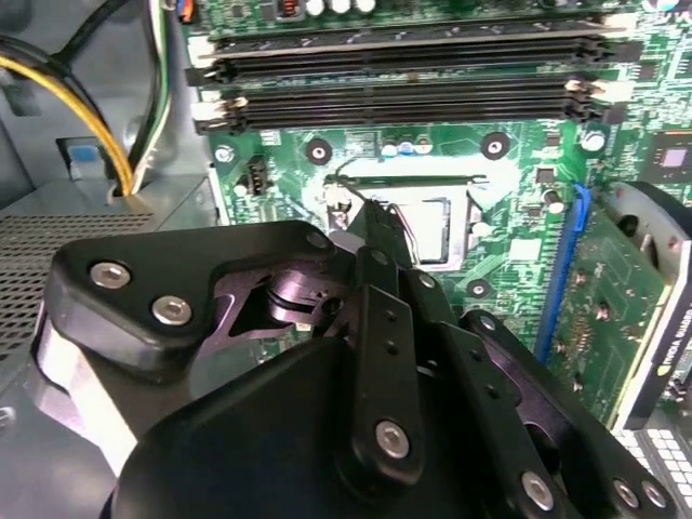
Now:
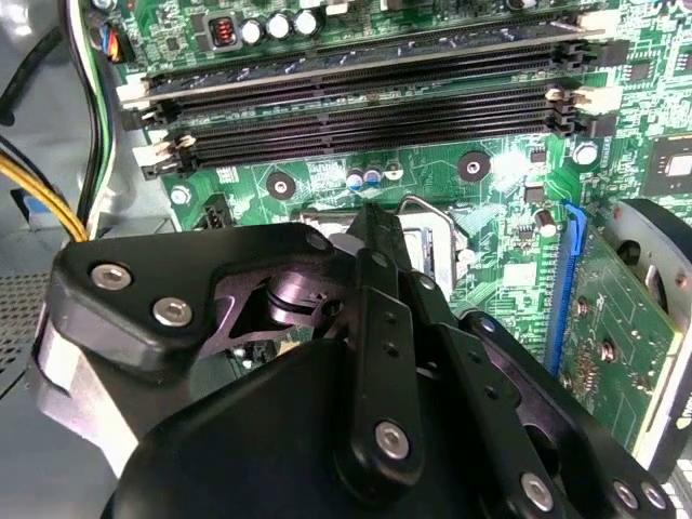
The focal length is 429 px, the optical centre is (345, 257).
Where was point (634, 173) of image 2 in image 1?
[633, 162]
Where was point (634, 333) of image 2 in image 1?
[628, 292]
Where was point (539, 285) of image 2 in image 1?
[540, 261]
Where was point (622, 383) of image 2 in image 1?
[614, 337]
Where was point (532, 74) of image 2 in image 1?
[555, 66]
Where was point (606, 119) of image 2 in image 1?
[617, 108]
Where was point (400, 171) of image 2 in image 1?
[429, 146]
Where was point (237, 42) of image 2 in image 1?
[300, 14]
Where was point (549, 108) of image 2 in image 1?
[568, 97]
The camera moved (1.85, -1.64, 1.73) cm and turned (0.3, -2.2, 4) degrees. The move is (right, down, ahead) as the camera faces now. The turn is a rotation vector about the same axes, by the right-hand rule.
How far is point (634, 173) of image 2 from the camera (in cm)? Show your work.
Same point in image 1: (633, 162)
Lens distortion: small
Corrected for the turn = (633, 162) rotated by (-0.3, 2.2, -4) degrees = (650, 141)
Parallax in y = 141 - 173 = -32 px
Pixels from centre = 141 - 257 = -116 px
Depth = (focal length · move down - pixels from centre · move ahead) / parallax = (429 · (-1.64) - (-116) · 1.73) / (-32) = (-703.56 - (-200.68)) / (-32) = -502.88 / (-32) = 15.7 cm
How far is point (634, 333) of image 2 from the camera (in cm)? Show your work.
Same point in image 1: (628, 292)
Lens distortion: small
Corrected for the turn = (628, 292) rotated by (-0.3, 2.2, -4) degrees = (654, 274)
Parallax in y = 274 - 333 = -59 px
Pixels from centre = 274 - 257 = 17 px
Depth = (focal length · move down - pixels from centre · move ahead) / parallax = (429 · (-1.64) - 17 · 1.73) / (-59) = (-703.56 - 29.41) / (-59) = -732.97 / (-59) = 12.4 cm
